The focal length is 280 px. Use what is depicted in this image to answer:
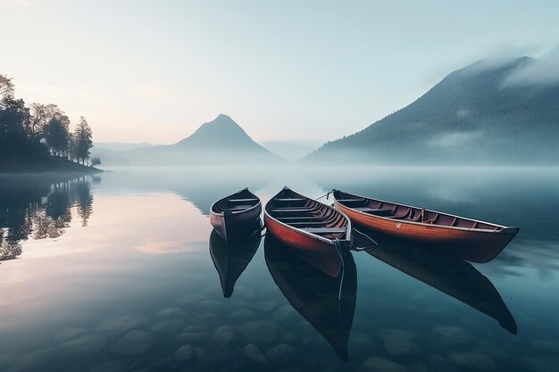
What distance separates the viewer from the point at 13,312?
9.90 metres

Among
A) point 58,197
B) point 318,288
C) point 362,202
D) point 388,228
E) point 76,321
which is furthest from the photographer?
point 58,197

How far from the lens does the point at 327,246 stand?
10984 millimetres

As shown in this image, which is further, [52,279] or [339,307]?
[52,279]

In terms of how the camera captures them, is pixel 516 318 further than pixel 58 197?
No

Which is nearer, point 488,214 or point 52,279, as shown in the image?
point 52,279

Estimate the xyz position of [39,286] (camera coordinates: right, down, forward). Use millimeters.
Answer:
(-10338, 4351, 12148)

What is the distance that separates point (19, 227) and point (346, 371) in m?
27.6

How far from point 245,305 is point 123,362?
432 centimetres

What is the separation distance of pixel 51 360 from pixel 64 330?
1649 millimetres

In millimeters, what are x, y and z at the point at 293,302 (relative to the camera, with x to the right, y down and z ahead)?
(527, 4450, 10719)

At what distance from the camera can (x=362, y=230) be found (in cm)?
2245

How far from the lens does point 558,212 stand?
3111 cm

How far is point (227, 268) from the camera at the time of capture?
14.7m

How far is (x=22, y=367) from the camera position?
7105 mm

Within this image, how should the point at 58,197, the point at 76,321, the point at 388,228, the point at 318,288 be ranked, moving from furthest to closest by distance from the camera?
the point at 58,197
the point at 388,228
the point at 318,288
the point at 76,321

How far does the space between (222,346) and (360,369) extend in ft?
12.3

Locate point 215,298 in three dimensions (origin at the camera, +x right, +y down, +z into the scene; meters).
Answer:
(-2.55, 4.49, 11.25)

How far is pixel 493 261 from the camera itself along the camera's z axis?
15.8m

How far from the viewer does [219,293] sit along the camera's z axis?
11.7 meters

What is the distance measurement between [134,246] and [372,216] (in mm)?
16231

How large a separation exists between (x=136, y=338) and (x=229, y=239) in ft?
31.4

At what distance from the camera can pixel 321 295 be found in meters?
11.1
